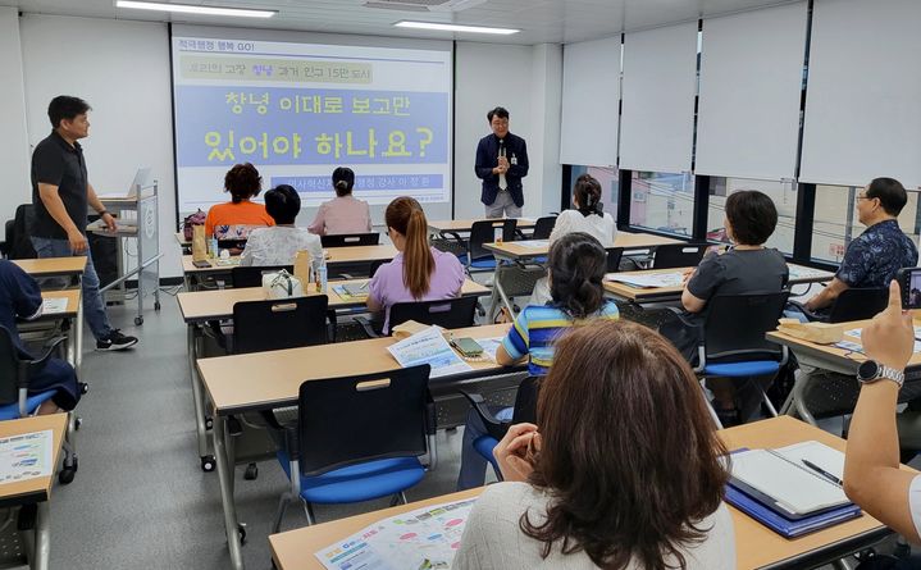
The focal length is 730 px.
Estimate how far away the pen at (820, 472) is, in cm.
180.4
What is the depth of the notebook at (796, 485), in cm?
177.1
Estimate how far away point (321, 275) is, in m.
3.957
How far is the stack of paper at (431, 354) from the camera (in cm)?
284.2
